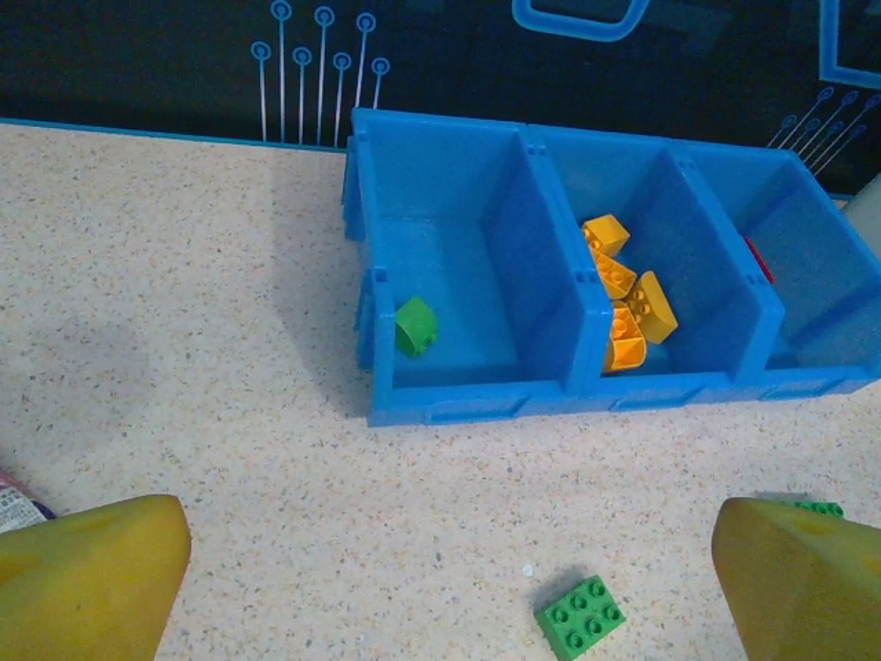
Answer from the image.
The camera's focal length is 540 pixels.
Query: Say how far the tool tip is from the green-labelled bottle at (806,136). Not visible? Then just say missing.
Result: missing
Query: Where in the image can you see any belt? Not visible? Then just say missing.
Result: missing
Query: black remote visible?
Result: no
Query: Where in the image do you see any blue containers, and how far from the camera (in inches)? Not visible? Then just say missing.
Result: (454,404), 14.6 inches
